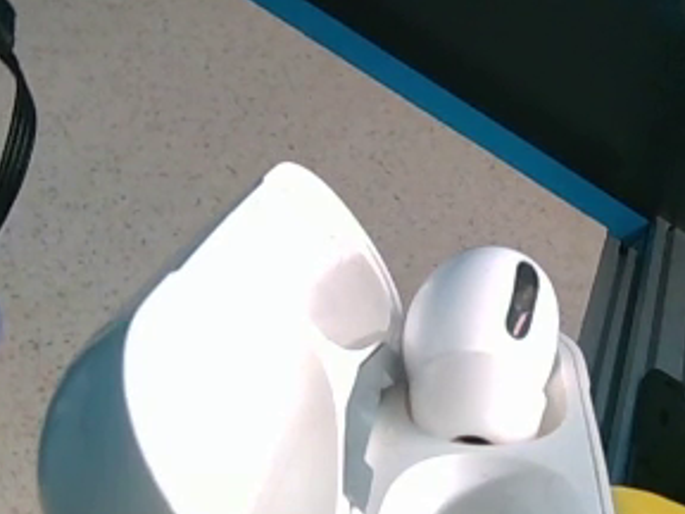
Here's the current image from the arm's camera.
From the camera's point of view, how much farther is the point at [222, 65] than the point at [148, 253], in m? Leave out the unit.
0.157

In this image, which is closer: the point at [372, 158] or the point at [583, 448]?
point at [583, 448]

What distance separates the point at [576, 10] from the camera, in m? Leave out the unit.
0.727

The point at [222, 65] from the point at [148, 253], distance, in m? Leave out the unit.
0.208

I need the actual distance from the point at [576, 10] to the point at [136, 1], not the on-screen one. [m] Leave out the unit.
0.341

Verify: the point at [167, 229] has smaller depth from the camera than the point at [136, 1].
yes

